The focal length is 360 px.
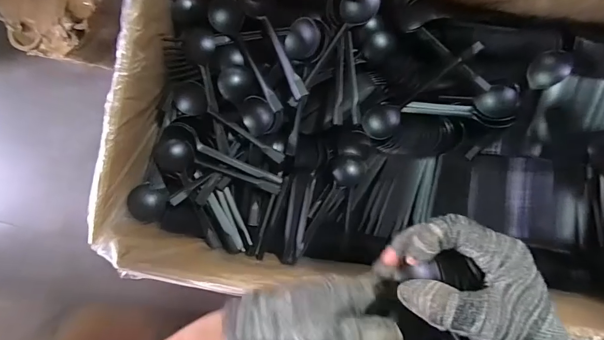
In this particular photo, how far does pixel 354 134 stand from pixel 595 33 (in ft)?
0.857

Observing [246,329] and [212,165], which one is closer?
[246,329]

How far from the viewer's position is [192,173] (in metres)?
0.411

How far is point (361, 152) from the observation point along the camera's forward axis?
415mm

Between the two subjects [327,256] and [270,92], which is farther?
[327,256]

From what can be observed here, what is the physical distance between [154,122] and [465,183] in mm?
376

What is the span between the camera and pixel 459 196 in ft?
1.434

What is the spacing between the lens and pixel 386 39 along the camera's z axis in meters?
0.383

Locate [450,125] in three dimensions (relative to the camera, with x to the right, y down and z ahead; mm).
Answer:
(163, -50, 411)

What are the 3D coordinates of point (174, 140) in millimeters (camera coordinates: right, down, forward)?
(-142, -33, 396)

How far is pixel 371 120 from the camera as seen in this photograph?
1.341 feet

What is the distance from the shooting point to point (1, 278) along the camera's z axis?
143.4cm

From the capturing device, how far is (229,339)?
254 mm

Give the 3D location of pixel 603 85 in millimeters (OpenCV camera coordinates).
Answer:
(325, -92, 413)

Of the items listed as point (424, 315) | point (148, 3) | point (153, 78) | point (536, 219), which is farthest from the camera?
point (536, 219)

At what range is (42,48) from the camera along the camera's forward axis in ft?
3.194

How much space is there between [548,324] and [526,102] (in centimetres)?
25.8

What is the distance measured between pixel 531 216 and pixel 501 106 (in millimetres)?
135

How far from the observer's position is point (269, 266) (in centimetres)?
40.9

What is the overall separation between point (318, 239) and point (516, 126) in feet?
0.837

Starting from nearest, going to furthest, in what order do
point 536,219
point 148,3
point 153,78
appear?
point 148,3 < point 153,78 < point 536,219

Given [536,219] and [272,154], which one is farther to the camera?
[536,219]

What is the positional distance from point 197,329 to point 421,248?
6.76 inches
